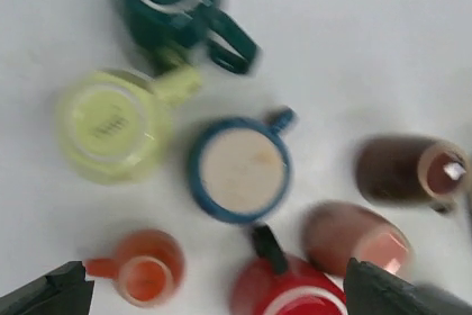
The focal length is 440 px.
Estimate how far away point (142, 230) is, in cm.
38.4
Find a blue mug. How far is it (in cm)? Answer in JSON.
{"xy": [238, 161], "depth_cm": 32.6}
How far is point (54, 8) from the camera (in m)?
0.358
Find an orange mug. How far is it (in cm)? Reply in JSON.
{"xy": [146, 264], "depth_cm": 33.3}
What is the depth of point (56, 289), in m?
0.119
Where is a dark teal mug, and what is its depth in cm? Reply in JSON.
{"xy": [171, 14], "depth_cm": 26.5}
